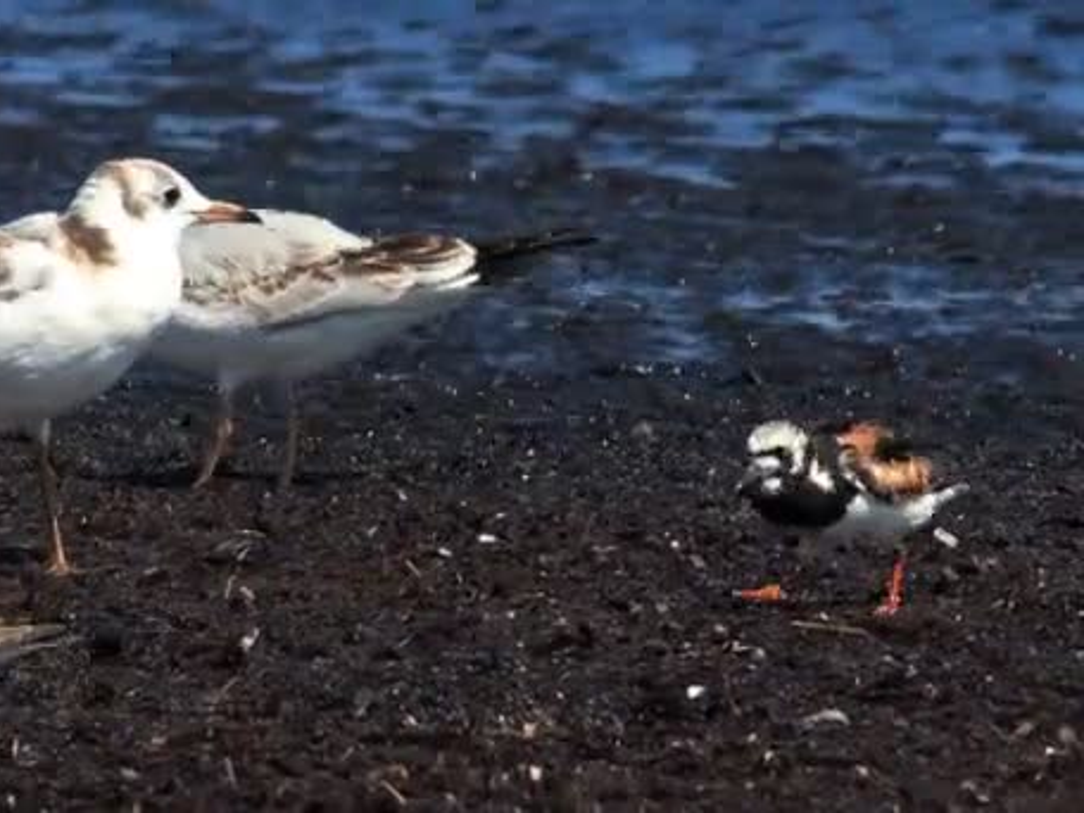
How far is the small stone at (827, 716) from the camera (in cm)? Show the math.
Endpoints: (798, 720), (849, 716)
Actual span ~ 13.9 cm
Span in the image = sqrt((849 - 798)**2 + (720 - 716)**2) = 51 px
Focal length ~ 3760 px
Depth = focal length * actual span / span in the image = 3760 * 13.9 / 51 = 1024.8 cm
